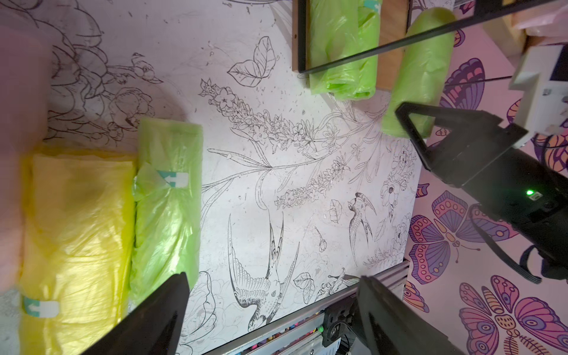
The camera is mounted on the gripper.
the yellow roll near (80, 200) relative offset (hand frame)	11.3 centimeters to the left / 2.3 centimeters up / 3.4 centimeters forward
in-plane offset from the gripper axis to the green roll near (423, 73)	17.3 centimeters to the right / 8.2 centimeters up
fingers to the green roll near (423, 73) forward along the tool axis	19.4 centimeters
